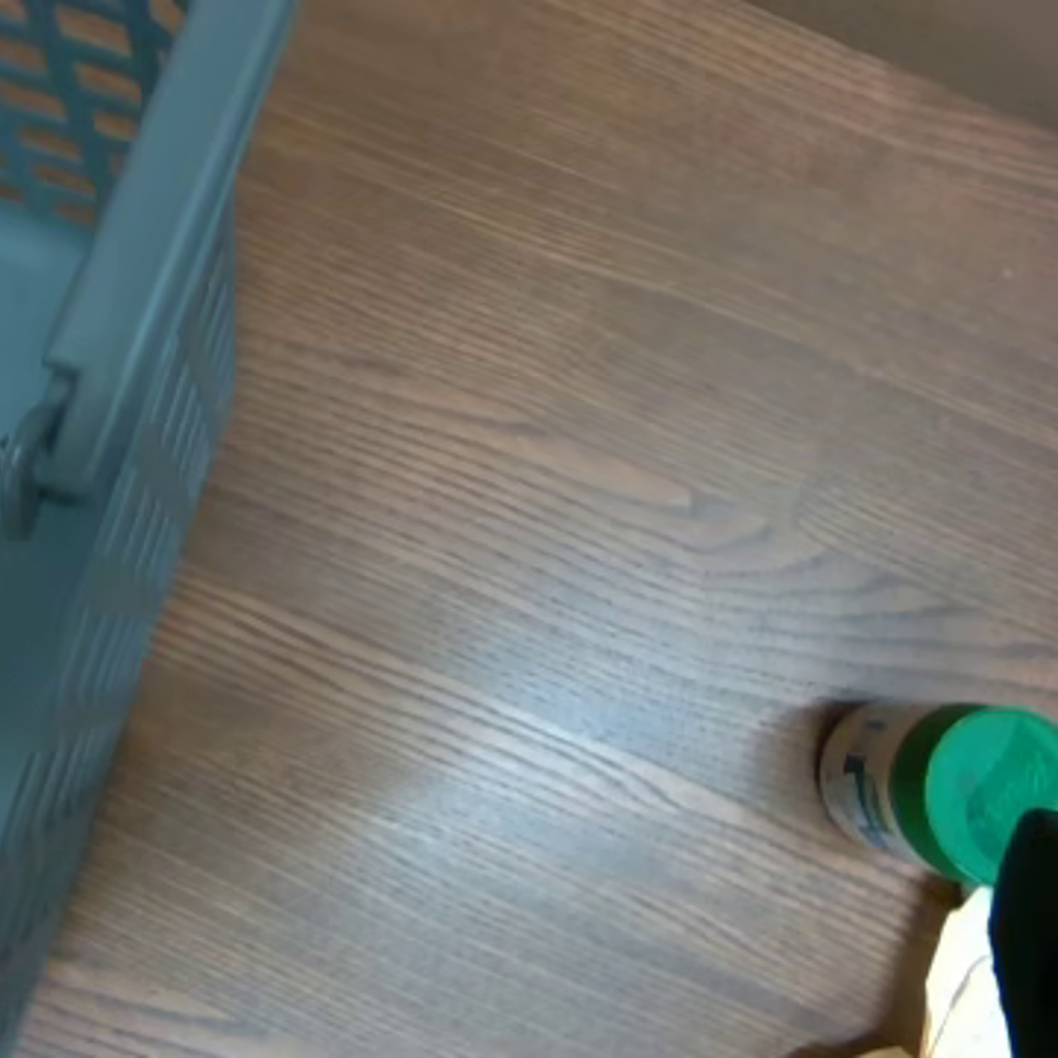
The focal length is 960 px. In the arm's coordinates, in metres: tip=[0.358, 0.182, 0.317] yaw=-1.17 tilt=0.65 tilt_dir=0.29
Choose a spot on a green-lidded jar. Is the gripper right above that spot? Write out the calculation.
Green-lidded jar: pixel (936, 774)
Going straight down, the gripper lands at: (359, 747)
Error right in the picture ~ 0.174 m
Error up in the picture ~ -0.002 m
Picture right, in the arm's axes = (cos(yaw), sin(yaw)) = (cos(-1.17), sin(-1.17)) = (0.390, -0.921)
Picture up, in the arm's axes = (-sin(yaw), cos(yaw)) = (0.921, 0.390)
Move = error right * picture right + error up * picture up = 0.174 * (0.390, -0.921) + (-0.002) * (0.921, 0.390) = (0.066, -0.161) m
Target = tip + move = (0.358, 0.182) + (0.066, -0.161) = (0.424, 0.021) m
Distance to move = sqrt(0.066**2 + (-0.161)**2) = 0.174 m
Lined up (within 0.02 m)? 0.174 >= 0.02, so no
